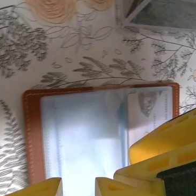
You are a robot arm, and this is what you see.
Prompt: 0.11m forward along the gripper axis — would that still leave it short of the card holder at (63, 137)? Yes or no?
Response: no

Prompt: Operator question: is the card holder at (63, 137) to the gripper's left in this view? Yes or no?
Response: yes

